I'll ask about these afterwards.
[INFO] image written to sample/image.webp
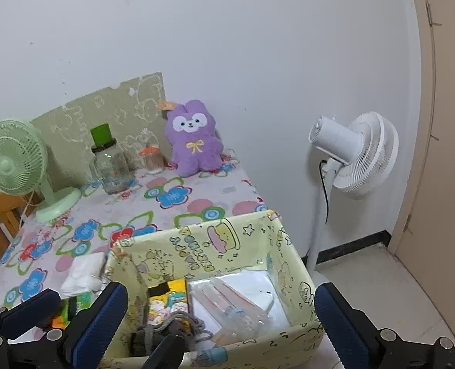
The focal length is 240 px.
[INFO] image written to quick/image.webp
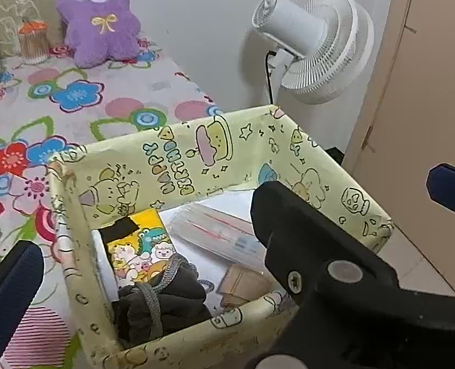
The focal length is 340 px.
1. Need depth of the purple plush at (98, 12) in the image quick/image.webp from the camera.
~479 mm
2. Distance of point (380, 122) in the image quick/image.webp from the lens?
~1202 mm
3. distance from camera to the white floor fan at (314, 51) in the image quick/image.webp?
~700 mm
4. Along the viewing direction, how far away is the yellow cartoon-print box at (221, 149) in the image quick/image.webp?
~281 mm
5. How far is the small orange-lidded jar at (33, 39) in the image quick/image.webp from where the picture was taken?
~481 mm
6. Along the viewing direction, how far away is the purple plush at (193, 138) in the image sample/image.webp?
~597 mm
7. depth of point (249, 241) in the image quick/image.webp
~248 mm
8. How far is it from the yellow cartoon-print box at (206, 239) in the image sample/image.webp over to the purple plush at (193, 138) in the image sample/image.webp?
~383 mm
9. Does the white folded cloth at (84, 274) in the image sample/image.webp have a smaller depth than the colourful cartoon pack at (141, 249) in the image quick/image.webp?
no
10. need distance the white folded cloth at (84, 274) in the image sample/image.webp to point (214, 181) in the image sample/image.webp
~353 mm
